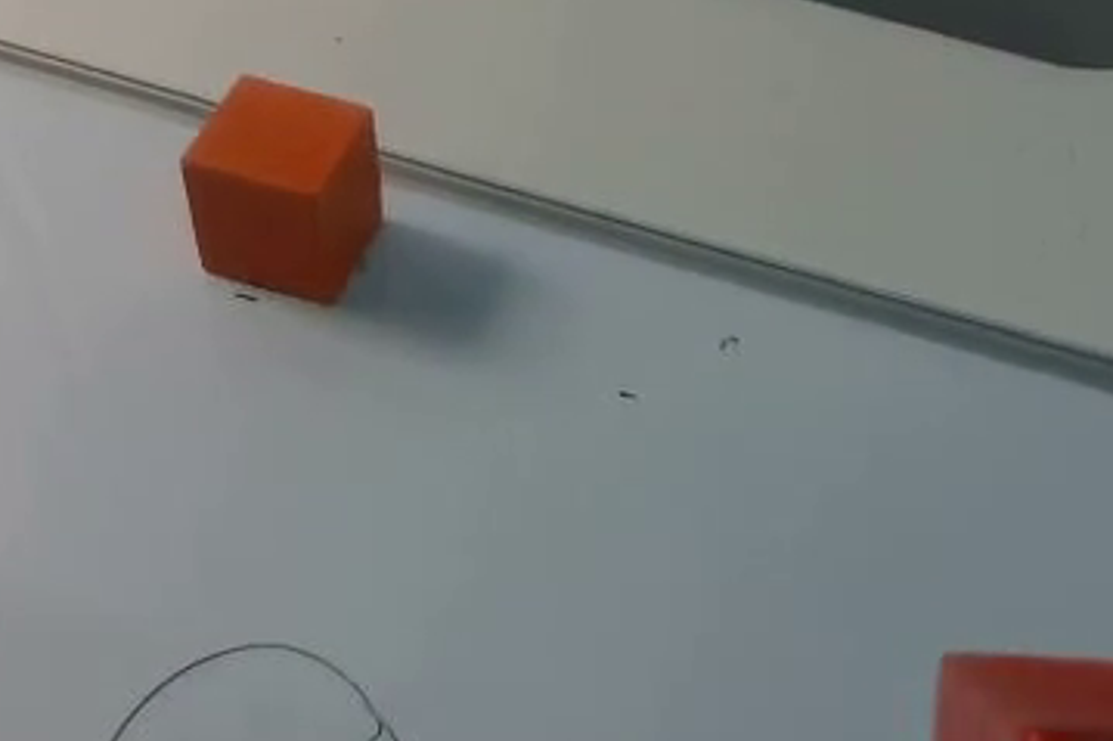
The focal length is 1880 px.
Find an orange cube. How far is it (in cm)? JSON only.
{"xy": [283, 181], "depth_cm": 61.8}
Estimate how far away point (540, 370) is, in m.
0.642
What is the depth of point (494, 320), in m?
0.655
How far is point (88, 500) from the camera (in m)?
0.603
